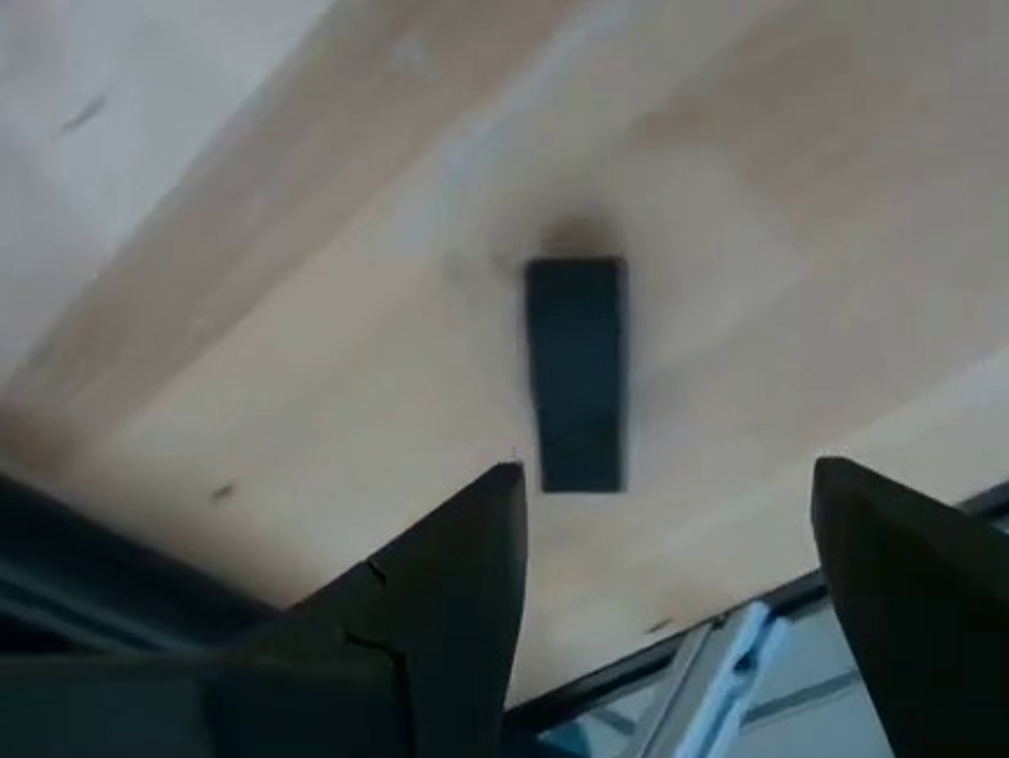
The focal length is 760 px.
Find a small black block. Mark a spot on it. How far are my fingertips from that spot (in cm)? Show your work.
Where the fingertips would meet: at (666, 482), depth ≈ 11.0 cm
Small black block: at (577, 373), depth ≈ 16.1 cm
Ahead = object depth - fingertip depth = 16.1 - 11.0 = 5.1 cm
Right of the fingertips ≈ -1.4 cm
Down from the fingertips ≈ -1.4 cm
Total distance = sqrt(ahead^2 + right^2 + down^2) = sqrt(5.1^2 + (-1.4)^2 + (-1.4)^2) = 5.5 cm
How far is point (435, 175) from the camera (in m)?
0.146
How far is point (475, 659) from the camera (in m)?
0.077
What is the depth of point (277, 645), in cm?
5.8
